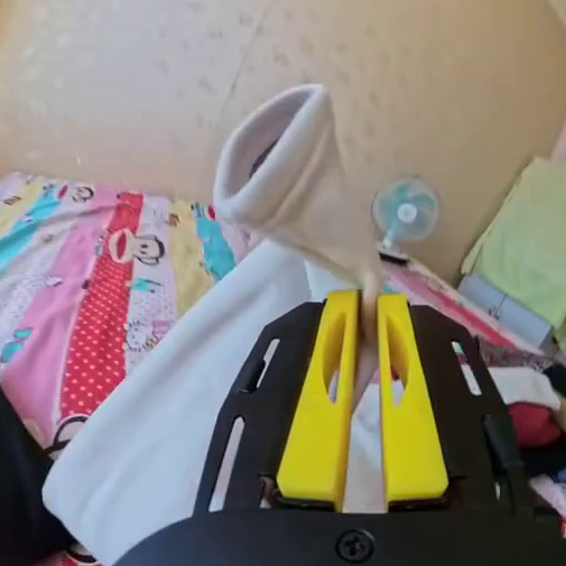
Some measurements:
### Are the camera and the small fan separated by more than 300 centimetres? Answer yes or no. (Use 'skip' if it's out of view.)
No.

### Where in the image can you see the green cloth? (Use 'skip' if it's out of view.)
(557, 246)

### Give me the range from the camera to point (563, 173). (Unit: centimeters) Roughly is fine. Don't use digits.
One hundred fifty-nine centimetres.

